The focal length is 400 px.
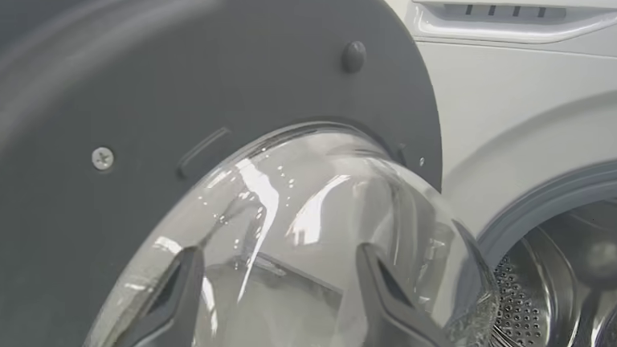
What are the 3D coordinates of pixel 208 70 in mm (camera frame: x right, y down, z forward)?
(-29, -30, 115)

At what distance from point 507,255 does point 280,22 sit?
408mm

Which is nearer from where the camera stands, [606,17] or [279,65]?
[279,65]

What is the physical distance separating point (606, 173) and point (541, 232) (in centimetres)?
7.8

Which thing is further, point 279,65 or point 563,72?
point 563,72

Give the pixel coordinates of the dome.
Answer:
(278,340)

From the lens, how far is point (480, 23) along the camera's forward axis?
0.400 meters

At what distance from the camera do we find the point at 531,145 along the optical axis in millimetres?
385

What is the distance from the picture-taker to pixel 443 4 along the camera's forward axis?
42.2cm

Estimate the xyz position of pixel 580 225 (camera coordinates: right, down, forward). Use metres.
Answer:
(0.253, 0.049, 0.392)

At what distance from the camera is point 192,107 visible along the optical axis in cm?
11.5

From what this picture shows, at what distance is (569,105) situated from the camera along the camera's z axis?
362 millimetres

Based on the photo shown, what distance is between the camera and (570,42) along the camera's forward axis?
1.171 ft

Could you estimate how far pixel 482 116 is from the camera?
396mm

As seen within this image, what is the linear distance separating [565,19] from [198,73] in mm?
367

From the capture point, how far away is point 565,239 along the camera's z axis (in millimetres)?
404

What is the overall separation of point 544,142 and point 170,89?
0.369 m
